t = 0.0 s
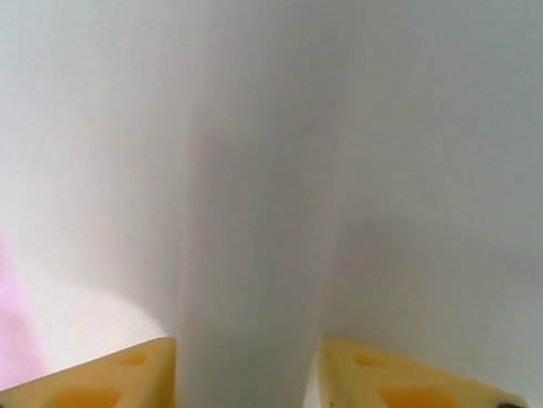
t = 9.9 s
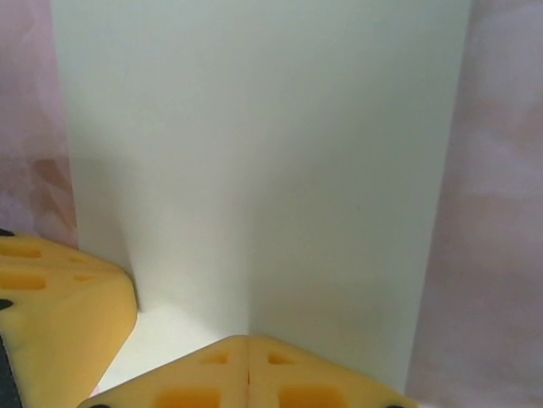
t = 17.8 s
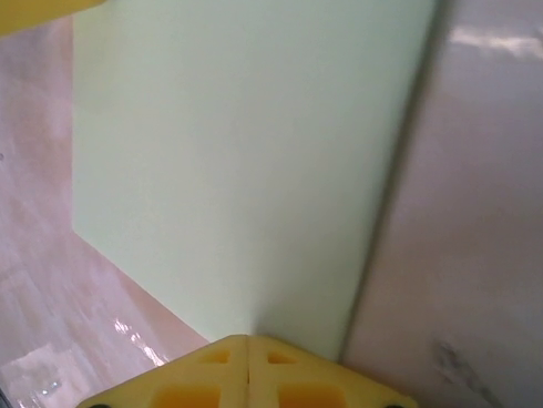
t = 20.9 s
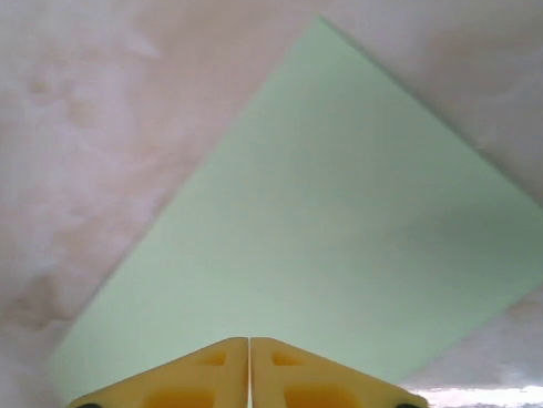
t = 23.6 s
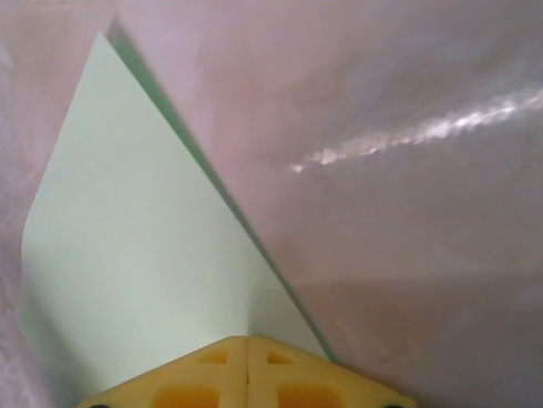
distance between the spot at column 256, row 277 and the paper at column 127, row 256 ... 5.0 centimeters
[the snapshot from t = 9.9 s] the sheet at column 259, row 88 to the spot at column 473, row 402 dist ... 7.3 centimeters
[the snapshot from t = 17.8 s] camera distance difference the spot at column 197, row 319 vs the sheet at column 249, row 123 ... 2.5 centimeters
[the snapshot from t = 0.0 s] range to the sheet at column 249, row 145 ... 7.6 centimeters
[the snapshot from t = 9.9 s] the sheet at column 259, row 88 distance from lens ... 8.3 centimeters
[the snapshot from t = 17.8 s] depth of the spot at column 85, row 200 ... 12.8 centimeters
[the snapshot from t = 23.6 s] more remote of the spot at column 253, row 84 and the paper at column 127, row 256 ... the paper at column 127, row 256
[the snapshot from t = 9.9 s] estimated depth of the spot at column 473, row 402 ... 8.7 centimeters
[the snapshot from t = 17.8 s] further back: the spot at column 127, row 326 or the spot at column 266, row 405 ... the spot at column 127, row 326
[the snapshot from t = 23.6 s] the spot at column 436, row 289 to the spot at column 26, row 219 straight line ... 15.9 centimeters
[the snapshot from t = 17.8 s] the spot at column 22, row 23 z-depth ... 7.9 centimeters
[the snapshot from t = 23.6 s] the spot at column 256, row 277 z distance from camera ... 8.8 centimeters
